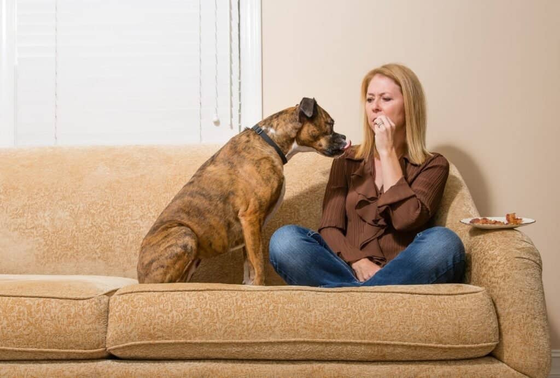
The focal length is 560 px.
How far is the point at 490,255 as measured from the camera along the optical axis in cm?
202

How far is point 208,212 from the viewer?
2535mm

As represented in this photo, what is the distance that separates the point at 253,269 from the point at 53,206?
114 centimetres

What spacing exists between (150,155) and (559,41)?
2481 millimetres

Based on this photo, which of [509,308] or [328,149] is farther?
[328,149]

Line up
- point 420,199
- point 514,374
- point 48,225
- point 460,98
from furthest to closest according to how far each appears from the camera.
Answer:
point 460,98 > point 48,225 > point 420,199 > point 514,374

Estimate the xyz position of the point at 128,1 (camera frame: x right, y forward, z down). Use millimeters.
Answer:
(-964, 3551, -1193)

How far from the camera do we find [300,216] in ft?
9.52

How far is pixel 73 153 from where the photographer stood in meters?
3.08

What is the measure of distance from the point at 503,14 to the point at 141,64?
224 centimetres

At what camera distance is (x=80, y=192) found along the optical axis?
9.53ft

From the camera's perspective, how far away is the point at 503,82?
3338 millimetres

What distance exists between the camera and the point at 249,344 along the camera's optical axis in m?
1.84

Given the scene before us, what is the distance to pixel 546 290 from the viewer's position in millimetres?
3281

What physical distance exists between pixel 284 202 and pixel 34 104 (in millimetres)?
1834

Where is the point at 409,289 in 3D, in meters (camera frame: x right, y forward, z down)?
(0.44, 1.92, 0.34)

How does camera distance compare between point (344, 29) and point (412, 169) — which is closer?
point (412, 169)

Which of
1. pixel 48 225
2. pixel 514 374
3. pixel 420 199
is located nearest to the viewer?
pixel 514 374

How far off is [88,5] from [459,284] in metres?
2.87

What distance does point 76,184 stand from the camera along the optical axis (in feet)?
9.60

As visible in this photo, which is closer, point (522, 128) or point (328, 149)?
point (328, 149)

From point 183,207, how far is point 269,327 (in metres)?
0.90

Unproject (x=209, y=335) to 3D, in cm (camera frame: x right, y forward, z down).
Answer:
(-23, 183, 48)
